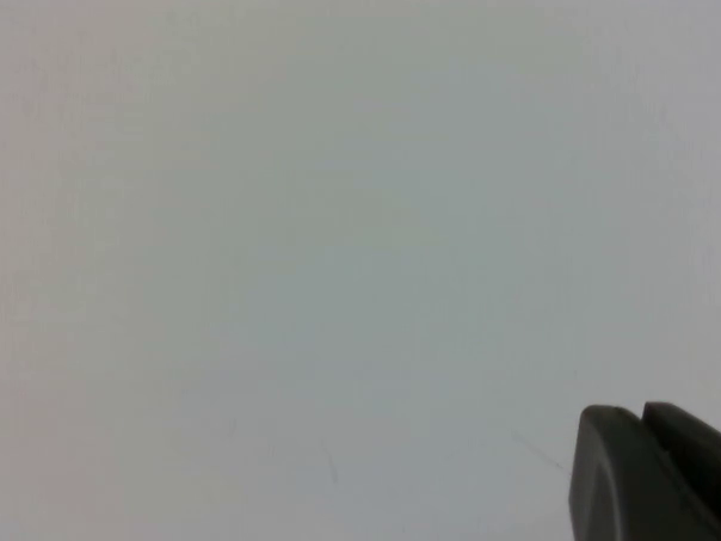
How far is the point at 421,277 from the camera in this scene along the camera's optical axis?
0.35 meters

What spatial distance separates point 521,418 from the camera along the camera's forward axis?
1.167 feet

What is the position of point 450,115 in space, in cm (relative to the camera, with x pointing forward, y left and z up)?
(34.9, -4.3, 7.5)

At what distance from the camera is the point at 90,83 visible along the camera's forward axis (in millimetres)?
350

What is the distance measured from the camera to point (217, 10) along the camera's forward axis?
1.140 feet

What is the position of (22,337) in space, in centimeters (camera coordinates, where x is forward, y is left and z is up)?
(35.8, 16.8, -3.3)

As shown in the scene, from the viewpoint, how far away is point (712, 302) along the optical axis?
353mm

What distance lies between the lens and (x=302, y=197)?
35.1 cm

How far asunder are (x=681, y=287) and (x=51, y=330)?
30.8cm

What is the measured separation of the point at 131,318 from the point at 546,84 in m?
0.23

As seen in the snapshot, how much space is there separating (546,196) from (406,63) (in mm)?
93

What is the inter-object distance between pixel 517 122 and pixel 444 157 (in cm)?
3.8

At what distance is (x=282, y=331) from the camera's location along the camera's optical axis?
35.5 cm

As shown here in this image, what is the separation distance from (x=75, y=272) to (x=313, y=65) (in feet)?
0.51

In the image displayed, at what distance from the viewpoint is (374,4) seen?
34.7cm

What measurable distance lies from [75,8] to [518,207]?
0.23m

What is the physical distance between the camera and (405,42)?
0.35m

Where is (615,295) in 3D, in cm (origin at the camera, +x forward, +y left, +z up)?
(35.2, -12.3, -1.2)
